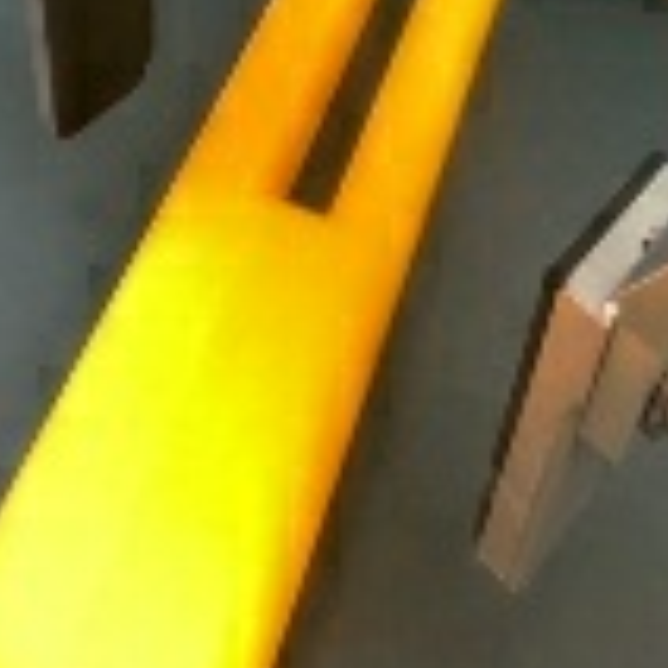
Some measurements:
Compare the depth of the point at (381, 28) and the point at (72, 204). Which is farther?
I'd go with the point at (381, 28).
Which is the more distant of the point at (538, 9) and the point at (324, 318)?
The point at (538, 9) is farther.
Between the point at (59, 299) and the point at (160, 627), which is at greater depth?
The point at (59, 299) sits farther back.
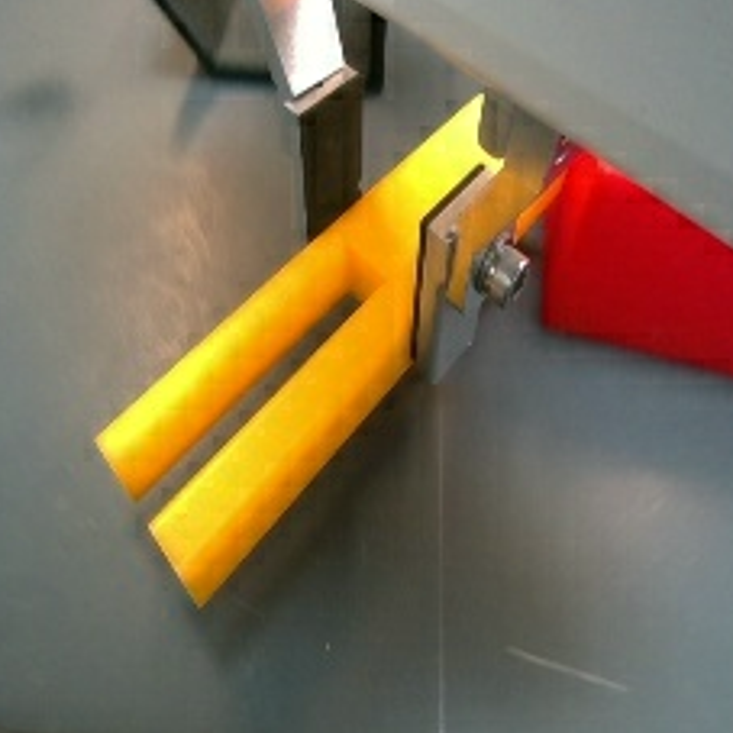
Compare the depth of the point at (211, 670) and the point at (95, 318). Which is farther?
I'd go with the point at (95, 318).
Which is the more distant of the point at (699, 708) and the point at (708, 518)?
The point at (708, 518) is farther.
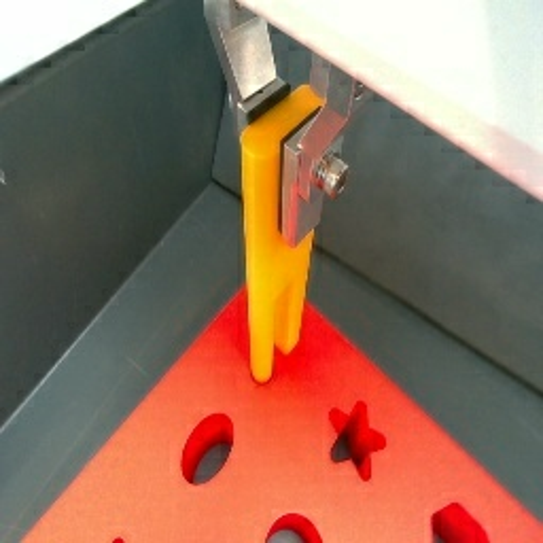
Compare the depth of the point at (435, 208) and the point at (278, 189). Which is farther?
I'd go with the point at (435, 208).
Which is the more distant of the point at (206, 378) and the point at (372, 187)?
The point at (372, 187) is farther.
